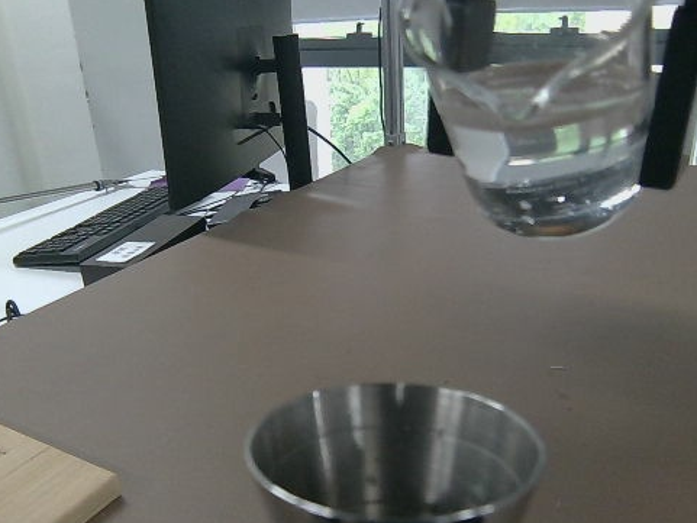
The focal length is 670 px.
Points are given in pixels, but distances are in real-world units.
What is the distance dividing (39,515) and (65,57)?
2124mm

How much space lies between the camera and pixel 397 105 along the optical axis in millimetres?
1327

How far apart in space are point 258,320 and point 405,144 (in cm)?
82.7

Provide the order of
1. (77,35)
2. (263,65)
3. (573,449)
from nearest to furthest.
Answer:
(573,449), (263,65), (77,35)

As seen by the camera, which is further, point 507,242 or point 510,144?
point 507,242

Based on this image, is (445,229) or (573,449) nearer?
(573,449)

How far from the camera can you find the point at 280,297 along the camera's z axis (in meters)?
0.699

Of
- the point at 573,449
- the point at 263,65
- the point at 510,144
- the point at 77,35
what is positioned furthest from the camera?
the point at 77,35

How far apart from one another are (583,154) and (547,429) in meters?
0.367

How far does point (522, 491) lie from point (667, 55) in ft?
0.370

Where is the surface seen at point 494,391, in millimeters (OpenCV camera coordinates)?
(112, 100, 515)

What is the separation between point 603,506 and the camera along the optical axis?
0.394 metres

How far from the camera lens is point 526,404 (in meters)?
0.497

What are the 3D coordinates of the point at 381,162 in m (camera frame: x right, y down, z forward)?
(0.061, -0.181, 1.258)

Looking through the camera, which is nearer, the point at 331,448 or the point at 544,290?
the point at 331,448

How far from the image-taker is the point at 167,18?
33.42 inches

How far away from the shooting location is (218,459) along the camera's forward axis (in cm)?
45.1

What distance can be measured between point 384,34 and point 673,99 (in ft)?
3.882

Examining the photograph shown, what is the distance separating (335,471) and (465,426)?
1.75 inches

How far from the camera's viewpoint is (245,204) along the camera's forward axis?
1201mm

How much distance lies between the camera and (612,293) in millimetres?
672

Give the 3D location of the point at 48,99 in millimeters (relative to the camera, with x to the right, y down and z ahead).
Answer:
(-1016, -550, 2291)

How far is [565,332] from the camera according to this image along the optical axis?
60.2 centimetres
